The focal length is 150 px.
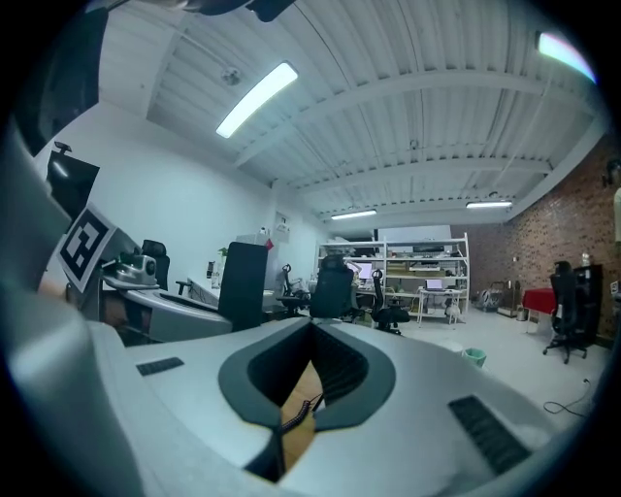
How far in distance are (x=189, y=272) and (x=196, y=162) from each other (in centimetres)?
168.4

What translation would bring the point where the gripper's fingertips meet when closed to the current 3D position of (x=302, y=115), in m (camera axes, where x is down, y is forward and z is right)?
(-1.597, 1.326, -0.111)

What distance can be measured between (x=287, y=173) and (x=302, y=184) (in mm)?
479

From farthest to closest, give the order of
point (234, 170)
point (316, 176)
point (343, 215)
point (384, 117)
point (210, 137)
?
point (343, 215)
point (316, 176)
point (234, 170)
point (210, 137)
point (384, 117)

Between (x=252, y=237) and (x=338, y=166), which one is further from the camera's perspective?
(x=338, y=166)

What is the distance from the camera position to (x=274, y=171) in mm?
2717

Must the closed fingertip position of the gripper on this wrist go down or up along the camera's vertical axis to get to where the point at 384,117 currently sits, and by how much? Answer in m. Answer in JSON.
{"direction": "up", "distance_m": 1.614}

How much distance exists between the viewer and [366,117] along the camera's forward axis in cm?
143.0

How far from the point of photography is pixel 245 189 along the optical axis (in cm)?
253.0

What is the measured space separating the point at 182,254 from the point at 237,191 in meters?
1.389

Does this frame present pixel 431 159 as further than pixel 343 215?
No

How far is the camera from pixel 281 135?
1629 millimetres

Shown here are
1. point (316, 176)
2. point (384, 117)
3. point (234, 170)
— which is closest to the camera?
point (384, 117)

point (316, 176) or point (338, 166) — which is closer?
point (338, 166)

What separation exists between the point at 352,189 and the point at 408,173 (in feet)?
4.220

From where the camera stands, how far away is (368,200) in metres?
3.532

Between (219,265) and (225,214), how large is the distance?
107.1cm

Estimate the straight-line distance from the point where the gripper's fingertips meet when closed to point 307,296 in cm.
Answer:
261.9

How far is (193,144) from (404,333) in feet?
15.338

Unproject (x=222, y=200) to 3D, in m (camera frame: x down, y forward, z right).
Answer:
(-0.726, 2.164, -1.483)

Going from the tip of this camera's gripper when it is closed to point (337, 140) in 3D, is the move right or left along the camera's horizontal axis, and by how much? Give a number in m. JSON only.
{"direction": "right", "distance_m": 0.375}

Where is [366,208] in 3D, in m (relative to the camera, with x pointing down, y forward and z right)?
(-1.011, 3.920, 1.523)

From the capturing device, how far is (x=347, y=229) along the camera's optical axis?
14.484ft

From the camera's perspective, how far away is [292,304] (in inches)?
56.37

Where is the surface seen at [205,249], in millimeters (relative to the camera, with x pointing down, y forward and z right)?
(88, 1924, -1608)

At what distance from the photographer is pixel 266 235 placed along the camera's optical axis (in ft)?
7.177

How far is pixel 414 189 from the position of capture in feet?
8.933
